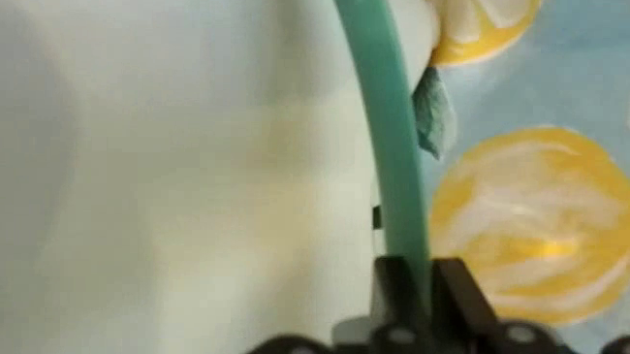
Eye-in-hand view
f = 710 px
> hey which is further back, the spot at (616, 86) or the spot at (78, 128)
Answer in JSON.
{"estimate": "spot at (616, 86)"}
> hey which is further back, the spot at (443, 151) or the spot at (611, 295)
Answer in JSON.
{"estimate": "spot at (443, 151)"}
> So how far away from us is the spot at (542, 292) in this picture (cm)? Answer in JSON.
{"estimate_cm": 24.7}
